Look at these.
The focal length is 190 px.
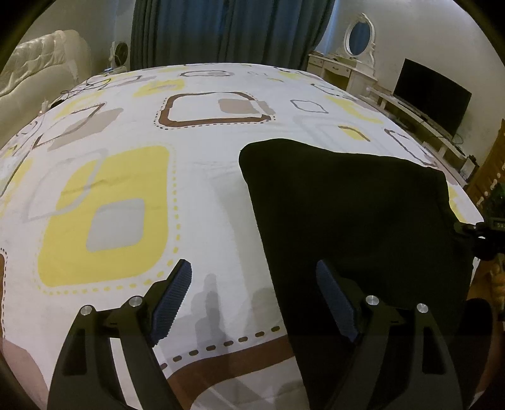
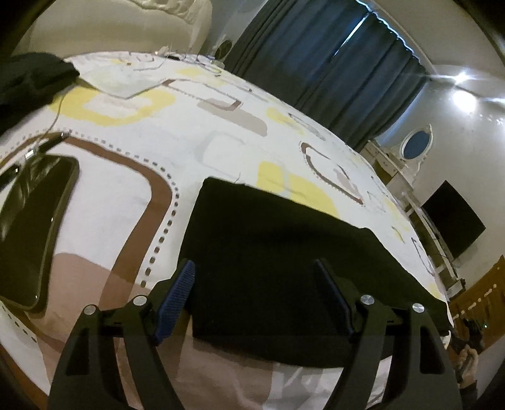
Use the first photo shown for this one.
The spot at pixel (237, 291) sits 140 mm from the camera.
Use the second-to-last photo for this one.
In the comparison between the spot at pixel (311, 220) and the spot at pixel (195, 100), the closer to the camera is the spot at pixel (311, 220).
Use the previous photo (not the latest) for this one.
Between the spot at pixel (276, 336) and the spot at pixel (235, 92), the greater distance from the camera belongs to the spot at pixel (235, 92).
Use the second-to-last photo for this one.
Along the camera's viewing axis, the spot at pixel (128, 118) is 336 mm out.
